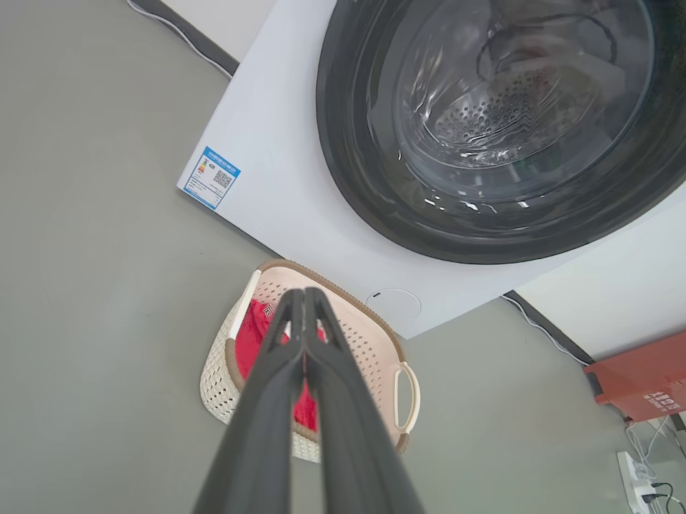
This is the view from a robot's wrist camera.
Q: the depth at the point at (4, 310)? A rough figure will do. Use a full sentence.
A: The distance between the lens and the point at (4, 310) is 37 centimetres.
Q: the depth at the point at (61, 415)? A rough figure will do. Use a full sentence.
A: The distance between the lens and the point at (61, 415) is 36 centimetres.
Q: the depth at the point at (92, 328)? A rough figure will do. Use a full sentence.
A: The distance between the lens and the point at (92, 328) is 43 centimetres.
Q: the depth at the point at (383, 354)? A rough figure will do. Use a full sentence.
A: The distance between the lens and the point at (383, 354) is 66 centimetres.
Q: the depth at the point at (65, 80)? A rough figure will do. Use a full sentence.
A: The distance between the lens and the point at (65, 80) is 60 centimetres.
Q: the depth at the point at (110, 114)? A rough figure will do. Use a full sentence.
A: The distance between the lens and the point at (110, 114) is 64 centimetres.
